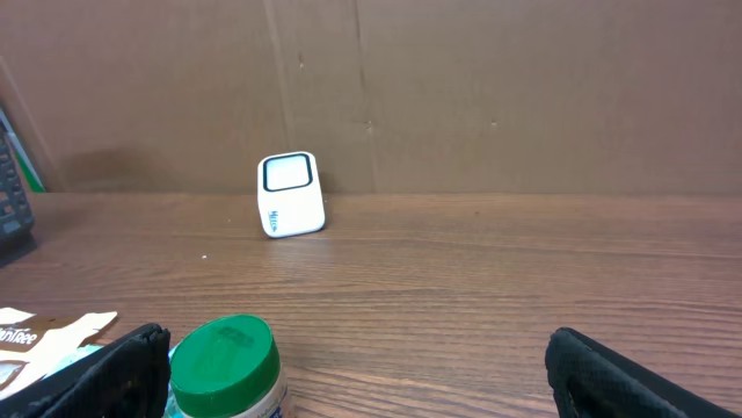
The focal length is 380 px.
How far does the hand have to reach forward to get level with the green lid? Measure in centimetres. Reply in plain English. In the pointing direction, the distance still to close between the jaws and the green lid is 9.5 cm.
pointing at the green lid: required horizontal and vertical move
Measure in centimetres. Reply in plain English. Lining up the fingers on the green lid means moving them 8.7 cm left and 11.1 cm down.
